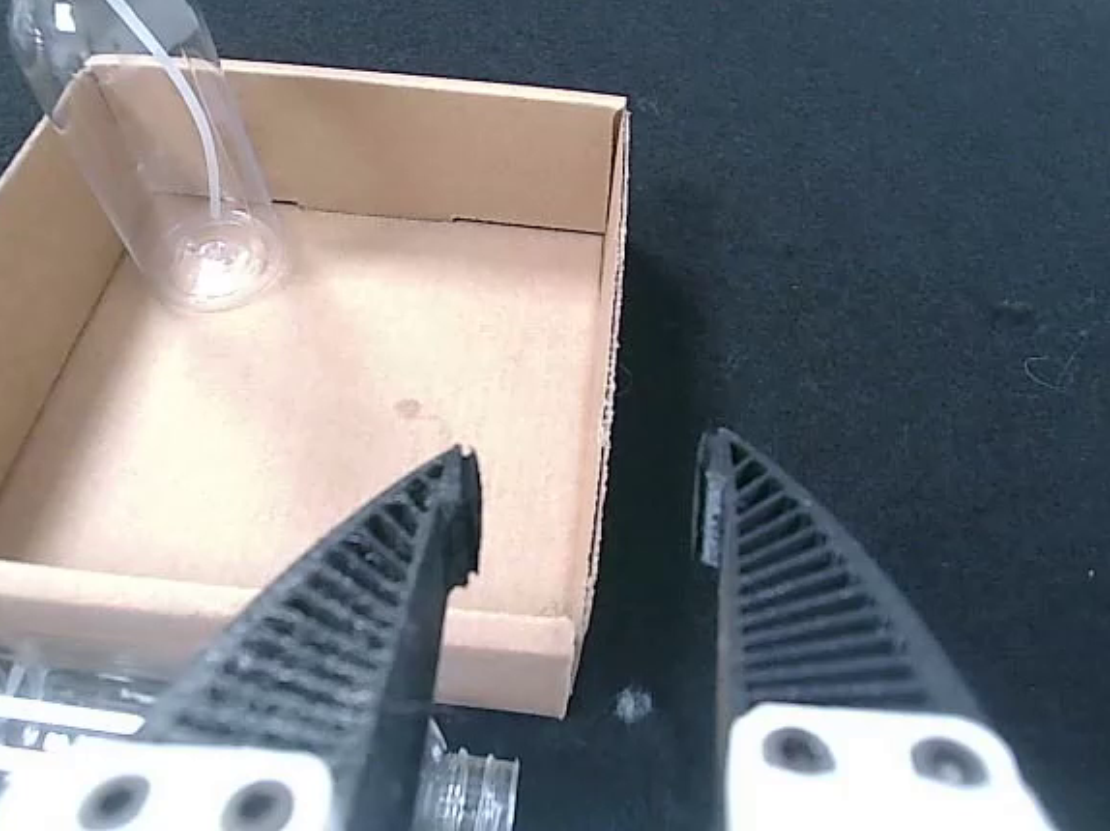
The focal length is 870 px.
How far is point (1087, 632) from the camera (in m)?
0.195
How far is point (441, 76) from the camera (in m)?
0.304
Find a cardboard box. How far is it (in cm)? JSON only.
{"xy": [155, 455], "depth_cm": 21.7}
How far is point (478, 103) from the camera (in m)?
0.222
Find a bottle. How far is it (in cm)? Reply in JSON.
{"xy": [113, 47], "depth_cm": 18.5}
